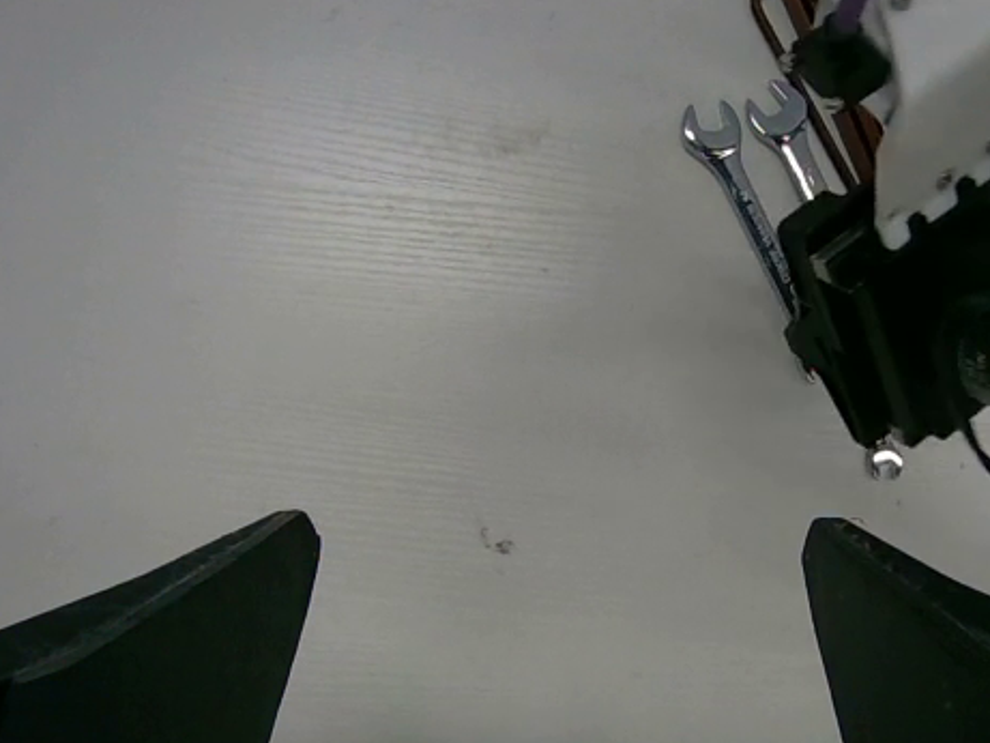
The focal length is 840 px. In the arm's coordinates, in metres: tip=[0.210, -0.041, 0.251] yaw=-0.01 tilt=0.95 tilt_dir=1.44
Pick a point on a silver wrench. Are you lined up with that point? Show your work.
Silver wrench: pixel (782, 132)
Spot straight below the gripper: (494, 502)
Offset right in the image ≈ 0.137 m
Offset up in the image ≈ 0.178 m
Image right, in the arm's axes = (cos(yaw), sin(yaw)) = (cos(-0.01), sin(-0.01)) = (1.000, -0.010)
Image up, in the arm's axes = (-sin(yaw), cos(yaw)) = (0.010, 1.000)
Move = offset right * image right + offset up * image up = 0.137 * (1.000, -0.010) + 0.178 * (0.010, 1.000) = (0.139, 0.177) m
New position = tip + move = (0.210, -0.041) + (0.139, 0.177) = (0.349, 0.136) m
Length of the move = sqrt(0.139^2 + 0.177^2) = 0.225 m
Lined up (within 0.02 m)? 0.225 >= 0.02, so no
